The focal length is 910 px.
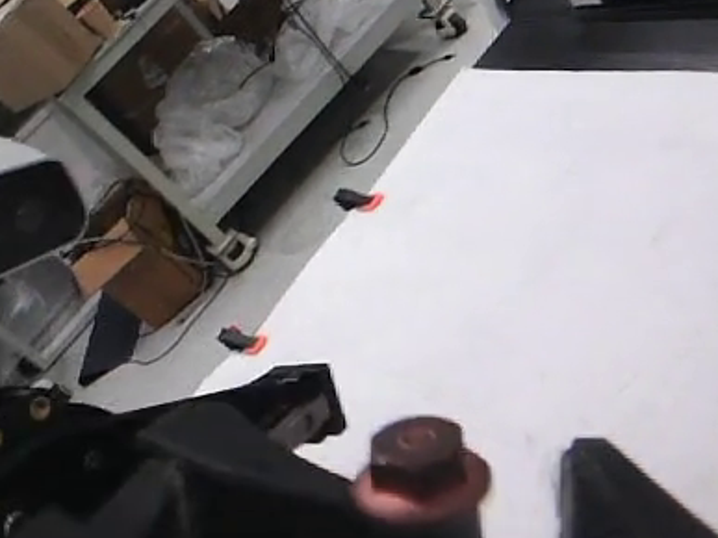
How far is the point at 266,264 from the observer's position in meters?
2.23

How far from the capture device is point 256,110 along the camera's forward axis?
2.46 m

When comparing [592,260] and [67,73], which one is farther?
[67,73]

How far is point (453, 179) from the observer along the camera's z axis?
0.73m

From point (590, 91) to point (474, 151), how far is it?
10.3 cm

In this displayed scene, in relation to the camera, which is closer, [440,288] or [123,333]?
[440,288]

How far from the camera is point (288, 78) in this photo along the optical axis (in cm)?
247.6

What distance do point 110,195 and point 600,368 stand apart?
7.059 ft

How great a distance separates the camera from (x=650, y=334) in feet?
1.65

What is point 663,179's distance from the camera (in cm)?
57.8

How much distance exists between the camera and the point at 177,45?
2.73 meters

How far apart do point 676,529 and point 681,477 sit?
37.1 centimetres

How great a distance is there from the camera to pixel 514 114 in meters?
0.74

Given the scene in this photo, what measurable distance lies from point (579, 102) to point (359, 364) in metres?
0.26

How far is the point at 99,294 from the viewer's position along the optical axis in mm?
2672

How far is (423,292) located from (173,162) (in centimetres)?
186.8

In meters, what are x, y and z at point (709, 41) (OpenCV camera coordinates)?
(0.251, -0.163, 0.649)

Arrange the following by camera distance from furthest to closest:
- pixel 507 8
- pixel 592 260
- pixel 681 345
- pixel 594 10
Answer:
pixel 507 8, pixel 594 10, pixel 592 260, pixel 681 345

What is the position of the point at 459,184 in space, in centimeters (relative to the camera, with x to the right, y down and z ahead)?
(7.9, -6.7, 71.7)

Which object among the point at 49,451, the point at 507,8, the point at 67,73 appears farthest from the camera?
the point at 67,73

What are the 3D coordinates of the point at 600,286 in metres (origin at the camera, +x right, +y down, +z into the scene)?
(0.146, 0.011, 0.550)

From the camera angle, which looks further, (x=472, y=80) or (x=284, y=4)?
(x=284, y=4)

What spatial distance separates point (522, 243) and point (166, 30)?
2306 mm
